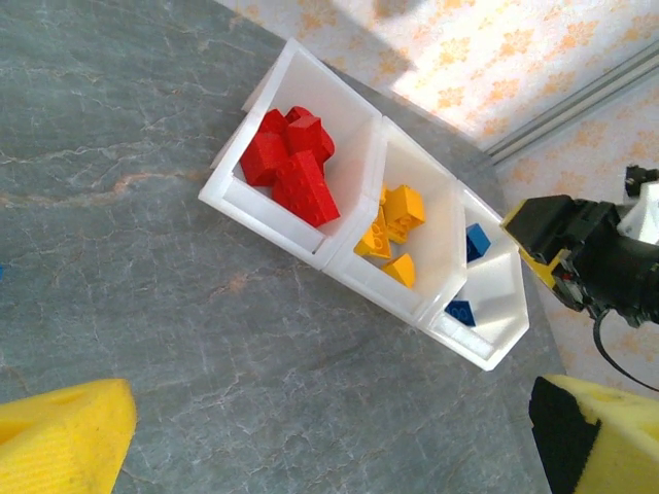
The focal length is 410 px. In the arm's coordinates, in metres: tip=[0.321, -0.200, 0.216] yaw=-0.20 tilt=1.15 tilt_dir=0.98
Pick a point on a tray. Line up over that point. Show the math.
Tray: pixel (270, 215)
Where the gripper would land: (103, 455)
Gap right in the image: about 0.069 m
Gap up in the image: about 0.174 m
Image right, in the arm's axes = (cos(yaw), sin(yaw)) = (cos(-0.20), sin(-0.20)) = (0.980, -0.199)
Image up, in the arm's axes = (-sin(yaw), cos(yaw)) = (0.199, 0.980)
Move = gap right * image right + gap up * image up = 0.069 * (0.980, -0.199) + 0.174 * (0.199, 0.980) = (0.102, 0.157) m
Target = tip + move = (0.321, -0.200) + (0.102, 0.157) = (0.423, -0.043) m
Length of the move = sqrt(0.102^2 + 0.157^2) = 0.187 m
Lined up before moving (within 0.02 m)? 0.187 >= 0.02, so no
